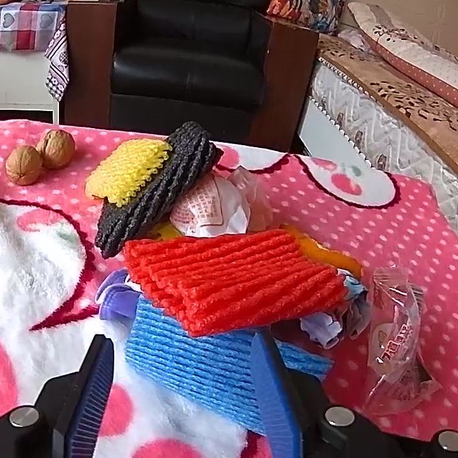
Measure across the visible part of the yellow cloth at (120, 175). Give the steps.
Actual span ~ 5.5 cm
Opposite edges: (100, 199), (154, 139)
Apparent span = sqrt((154 - 100)**2 + (199 - 139)**2) = 81 px
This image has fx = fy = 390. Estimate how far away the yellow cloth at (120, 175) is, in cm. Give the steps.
Distance from the camera = focal length * actual span / apparent span = 390 * 5.5 / 81 = 26.5 cm
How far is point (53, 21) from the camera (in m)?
1.179
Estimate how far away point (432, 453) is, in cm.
6.2
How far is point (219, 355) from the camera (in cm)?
16.3
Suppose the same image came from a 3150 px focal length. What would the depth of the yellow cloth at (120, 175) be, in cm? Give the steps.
Distance from the camera = focal length * actual span / apparent span = 3150 * 5.5 / 81 = 213.9 cm
